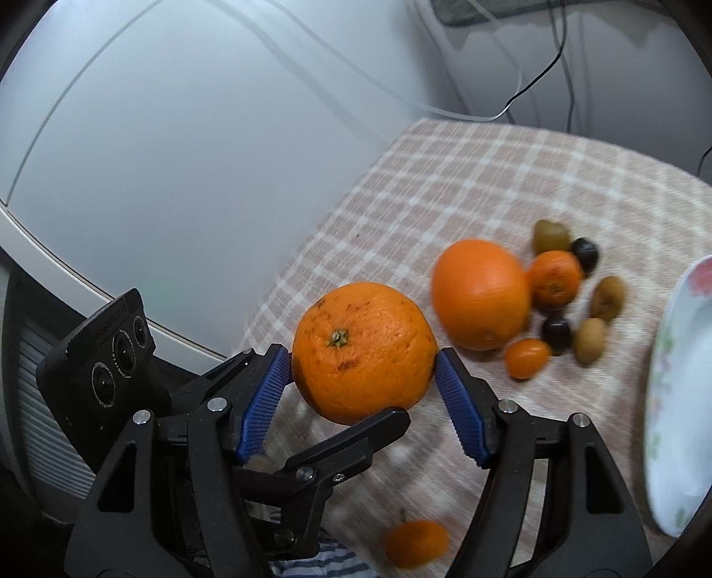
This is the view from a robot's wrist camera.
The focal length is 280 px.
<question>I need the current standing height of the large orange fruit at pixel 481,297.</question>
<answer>about 5.3 cm</answer>
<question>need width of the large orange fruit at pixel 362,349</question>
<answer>about 6.4 cm</answer>
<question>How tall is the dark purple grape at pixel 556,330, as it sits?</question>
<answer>about 1.7 cm</answer>
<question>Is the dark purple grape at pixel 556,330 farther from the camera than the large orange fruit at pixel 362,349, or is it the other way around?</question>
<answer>the dark purple grape</answer>
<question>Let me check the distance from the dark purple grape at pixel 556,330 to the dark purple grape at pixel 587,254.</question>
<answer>about 6.1 cm</answer>
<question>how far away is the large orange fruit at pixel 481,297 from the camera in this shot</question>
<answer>about 13.5 cm</answer>
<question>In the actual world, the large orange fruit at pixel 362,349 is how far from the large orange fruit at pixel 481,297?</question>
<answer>about 7.2 cm</answer>
